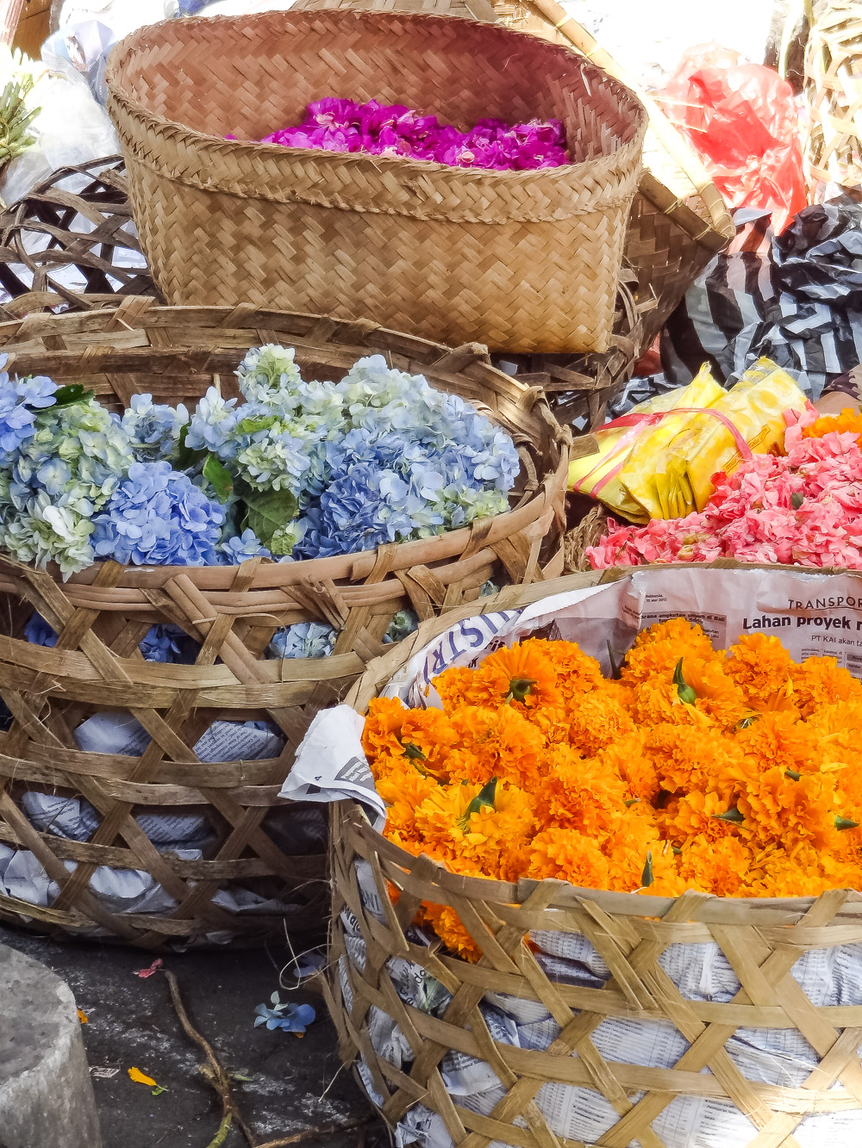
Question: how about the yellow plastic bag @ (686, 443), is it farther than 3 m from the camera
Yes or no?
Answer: no

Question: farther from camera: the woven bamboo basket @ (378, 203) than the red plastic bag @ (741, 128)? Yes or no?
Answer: no

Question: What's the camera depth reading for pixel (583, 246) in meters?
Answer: about 1.25 m

